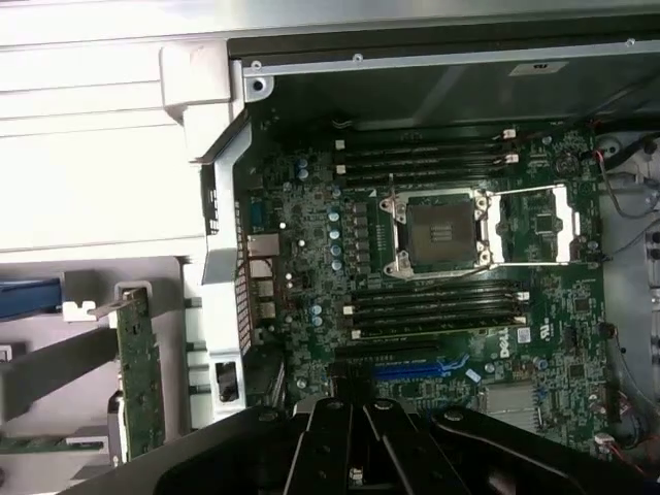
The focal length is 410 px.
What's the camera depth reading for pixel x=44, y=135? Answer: about 362 mm
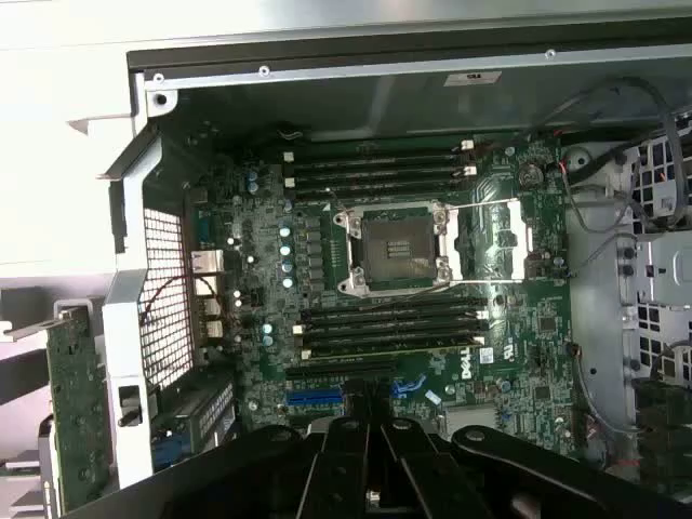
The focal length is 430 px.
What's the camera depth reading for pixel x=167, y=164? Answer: about 240 mm
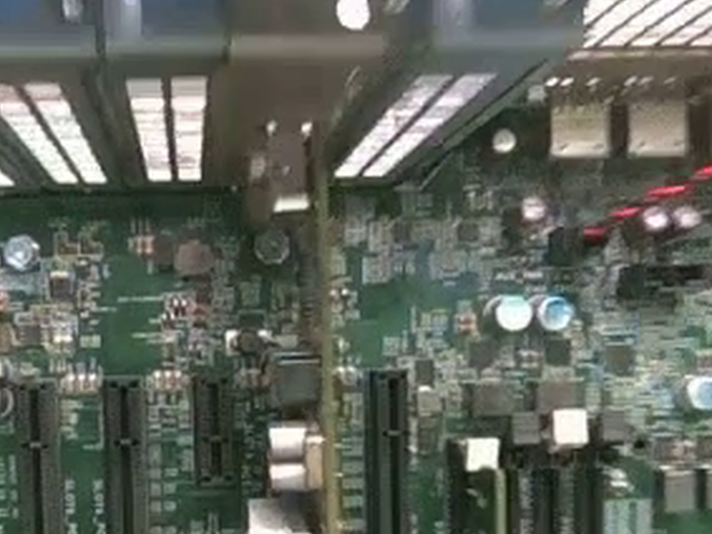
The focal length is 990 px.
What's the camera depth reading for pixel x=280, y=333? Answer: about 236 mm
